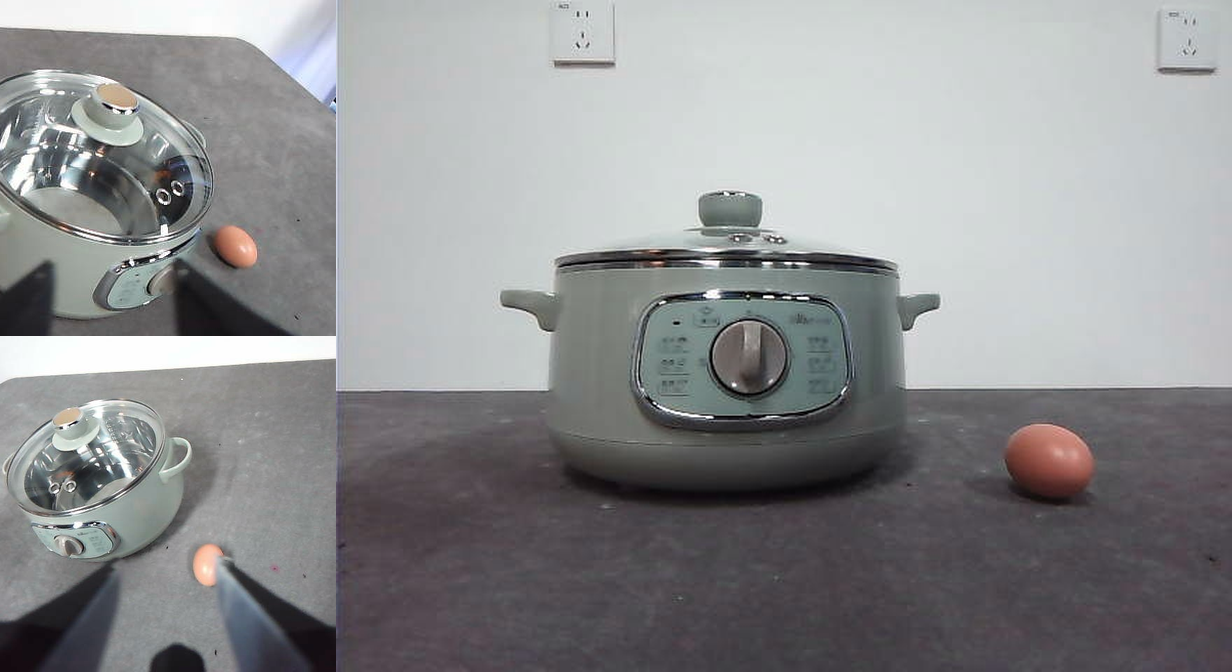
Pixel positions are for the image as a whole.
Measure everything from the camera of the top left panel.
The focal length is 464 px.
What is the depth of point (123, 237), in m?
0.368
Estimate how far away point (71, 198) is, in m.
0.557
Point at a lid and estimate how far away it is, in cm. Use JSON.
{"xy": [89, 154], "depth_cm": 54.1}
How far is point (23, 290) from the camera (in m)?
0.109
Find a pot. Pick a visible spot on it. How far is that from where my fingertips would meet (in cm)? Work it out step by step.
Where the fingertips would meet: pixel (112, 274), depth ≈ 13.3 cm
Pot: pixel (53, 252), depth ≈ 37.0 cm
Ahead = object depth − fingertip depth = 37.0 − 13.3 = 23.7 cm
Right of the fingertips ≈ -4.7 cm
Down from the fingertips ≈ 3.0 cm
Distance = √(ahead² + right² + down²) = √(23.7² + (-4.7)² + 3.0²) = 24.3 cm
